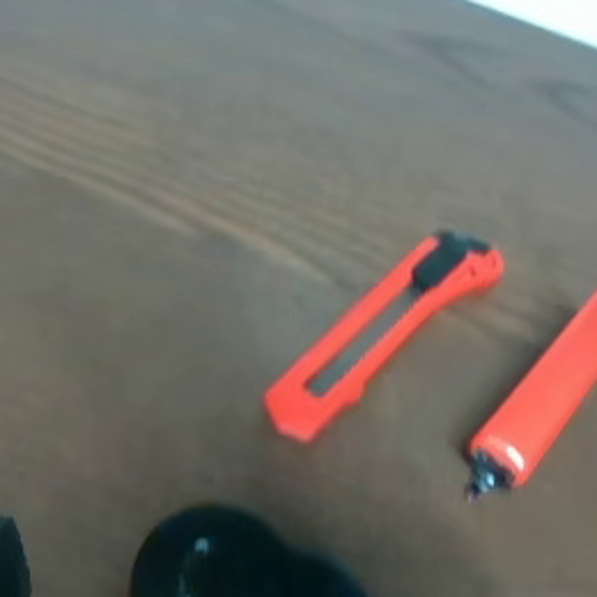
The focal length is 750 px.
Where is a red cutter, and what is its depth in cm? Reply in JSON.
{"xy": [448, 269], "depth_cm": 32.6}
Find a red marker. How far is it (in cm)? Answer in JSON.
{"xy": [515, 437], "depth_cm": 25.4}
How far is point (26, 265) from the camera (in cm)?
28.5
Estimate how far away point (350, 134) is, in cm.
40.3
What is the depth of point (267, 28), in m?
0.46
